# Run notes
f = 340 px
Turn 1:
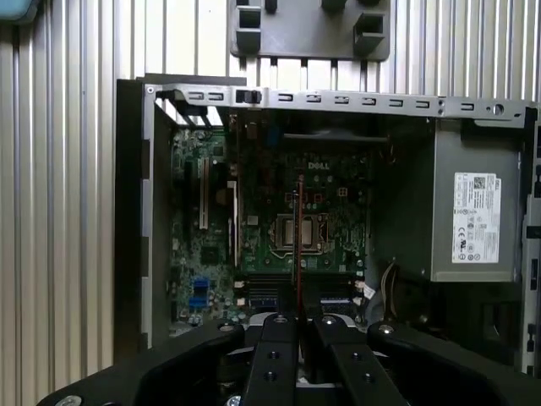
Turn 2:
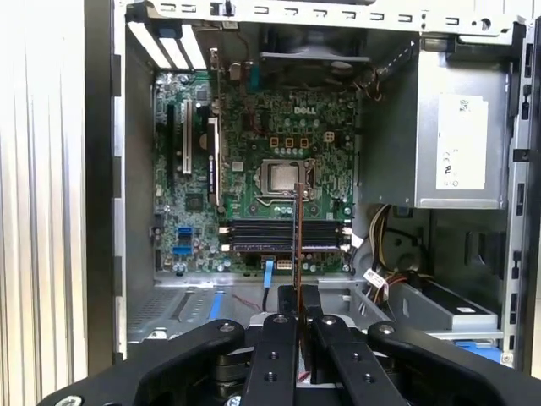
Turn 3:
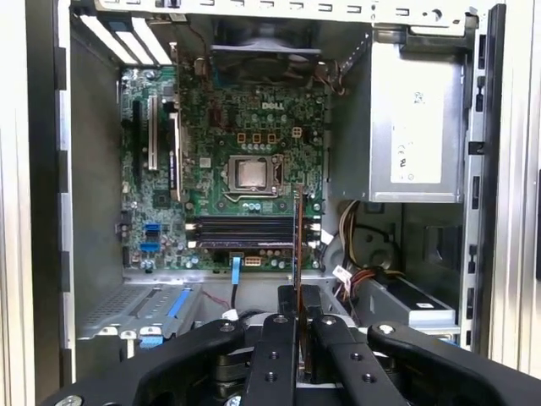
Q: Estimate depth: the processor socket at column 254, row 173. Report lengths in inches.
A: 16 inches.
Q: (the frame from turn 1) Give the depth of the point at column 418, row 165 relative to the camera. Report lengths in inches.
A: 12 inches.
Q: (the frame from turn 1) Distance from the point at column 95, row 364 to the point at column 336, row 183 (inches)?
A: 15 inches.
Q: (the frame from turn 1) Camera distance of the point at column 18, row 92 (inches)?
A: 16 inches.
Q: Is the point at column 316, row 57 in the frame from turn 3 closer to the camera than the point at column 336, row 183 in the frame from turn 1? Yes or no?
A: Yes.
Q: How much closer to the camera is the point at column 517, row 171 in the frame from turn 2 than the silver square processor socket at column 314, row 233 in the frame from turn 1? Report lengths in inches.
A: 6 inches.
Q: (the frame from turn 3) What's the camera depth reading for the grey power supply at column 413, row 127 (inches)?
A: 11 inches.
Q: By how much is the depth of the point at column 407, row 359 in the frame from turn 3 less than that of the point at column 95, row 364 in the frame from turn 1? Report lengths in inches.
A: 13 inches.
